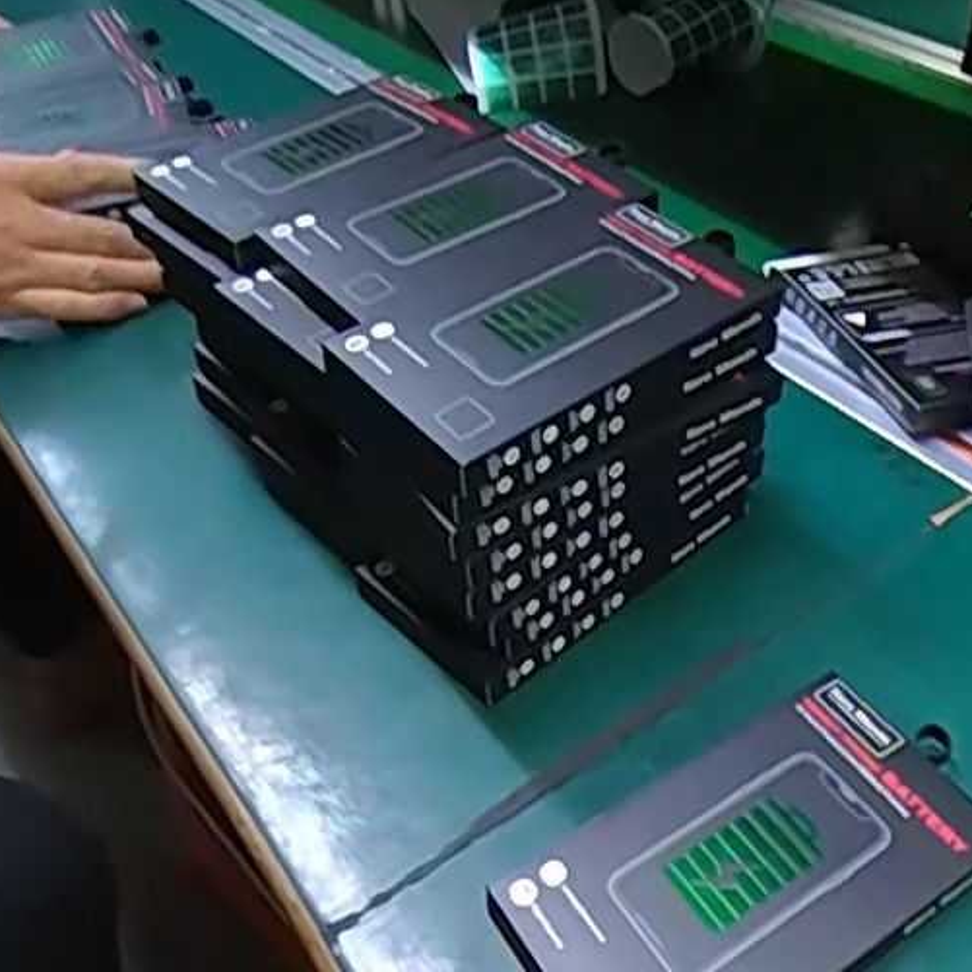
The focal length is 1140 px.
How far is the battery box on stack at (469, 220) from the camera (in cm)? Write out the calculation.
Opposite edges: (245, 265), (605, 161)
True span: about 14.3 cm
Span in pixels = sqrt((605 - 245)^2 + (265 - 161)^2) = 375 px
Depth = focal length * true span / span in pixels = 1140 * 14.3 / 375 = 43.5 cm
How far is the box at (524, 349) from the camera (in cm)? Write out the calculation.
Opposite edges: (356, 437), (706, 245)
True span: about 13.2 cm
Span in pixels = sqrt((706 - 356)^2 + (437 - 245)^2) = 399 px
Depth = focal length * true span / span in pixels = 1140 * 13.2 / 399 = 37.7 cm
